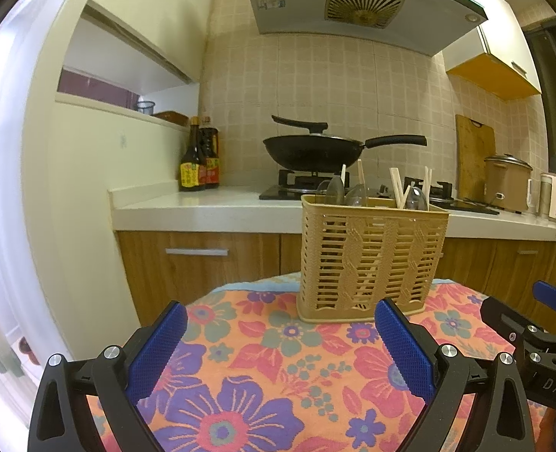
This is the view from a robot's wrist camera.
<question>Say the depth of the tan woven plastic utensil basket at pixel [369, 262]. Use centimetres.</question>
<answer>24.7 centimetres</answer>
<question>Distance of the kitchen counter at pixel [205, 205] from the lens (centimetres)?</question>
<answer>44.2 centimetres</answer>
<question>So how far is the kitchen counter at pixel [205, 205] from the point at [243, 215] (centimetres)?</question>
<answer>8.0 centimetres</answer>
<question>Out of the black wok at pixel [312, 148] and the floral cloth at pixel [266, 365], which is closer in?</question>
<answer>The floral cloth</answer>
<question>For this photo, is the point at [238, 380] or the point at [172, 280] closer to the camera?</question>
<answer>The point at [238, 380]</answer>
